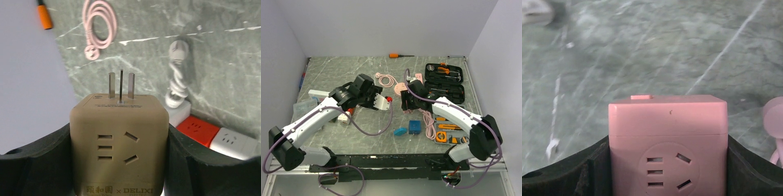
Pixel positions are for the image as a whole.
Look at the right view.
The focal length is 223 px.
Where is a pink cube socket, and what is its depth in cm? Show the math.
Location: (668, 148)
Endpoints: (611, 156), (726, 156)
Size in pixels = 726 - 611 = 115 px
Physical size ~ 5.6 cm
Distance = focal length * physical size / size in pixels = 223 * 5.6 / 115 = 10.9 cm
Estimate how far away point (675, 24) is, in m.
0.229
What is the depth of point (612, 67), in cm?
25.0
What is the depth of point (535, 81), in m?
0.269
